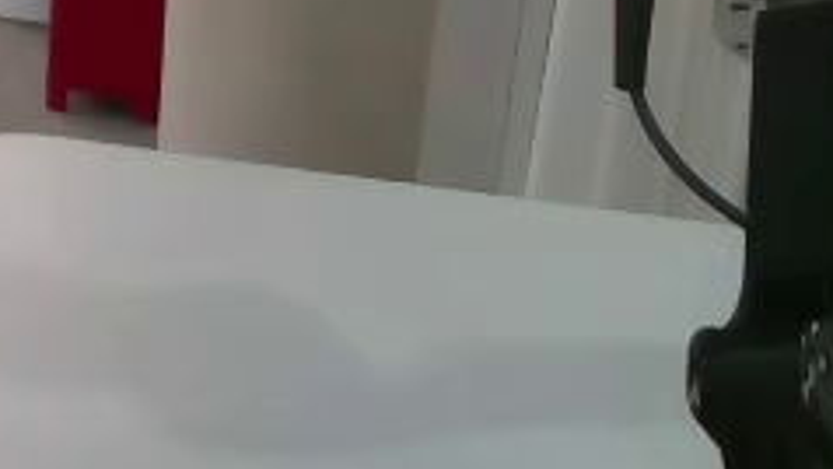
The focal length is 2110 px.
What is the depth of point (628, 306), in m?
0.738
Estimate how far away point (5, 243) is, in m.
0.698
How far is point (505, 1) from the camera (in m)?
2.211
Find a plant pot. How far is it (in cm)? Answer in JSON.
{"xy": [299, 50], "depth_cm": 213.9}
